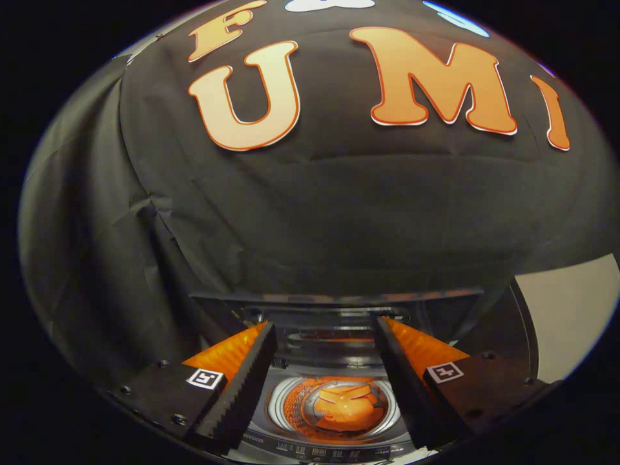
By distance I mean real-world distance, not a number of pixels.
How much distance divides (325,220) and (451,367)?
0.54m

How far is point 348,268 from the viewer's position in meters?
0.69

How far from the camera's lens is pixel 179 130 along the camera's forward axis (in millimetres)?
483

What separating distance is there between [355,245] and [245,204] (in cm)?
36.3

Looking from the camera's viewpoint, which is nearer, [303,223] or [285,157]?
[285,157]

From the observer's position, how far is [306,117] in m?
0.40

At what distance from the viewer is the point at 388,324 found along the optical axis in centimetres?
12.8

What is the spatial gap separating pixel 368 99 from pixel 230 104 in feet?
1.08

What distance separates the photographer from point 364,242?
0.60 meters

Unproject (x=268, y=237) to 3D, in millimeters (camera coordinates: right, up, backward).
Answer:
(-138, -18, -692)

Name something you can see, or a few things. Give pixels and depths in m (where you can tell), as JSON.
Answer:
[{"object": "black cloth wall", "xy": [324, 213], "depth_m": 0.574}, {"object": "lid", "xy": [337, 303]}, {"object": "washer", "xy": [334, 445]}, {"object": "pale panel", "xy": [573, 310]}]

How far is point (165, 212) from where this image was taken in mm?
576

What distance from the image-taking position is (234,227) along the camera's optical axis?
0.70 m

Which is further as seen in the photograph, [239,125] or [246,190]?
[246,190]

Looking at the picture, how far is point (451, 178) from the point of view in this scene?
40.6 cm

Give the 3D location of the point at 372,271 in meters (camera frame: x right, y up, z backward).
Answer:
(0.208, -0.148, -0.670)

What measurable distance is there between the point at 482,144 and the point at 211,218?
83.9 centimetres

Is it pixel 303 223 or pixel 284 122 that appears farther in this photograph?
pixel 303 223
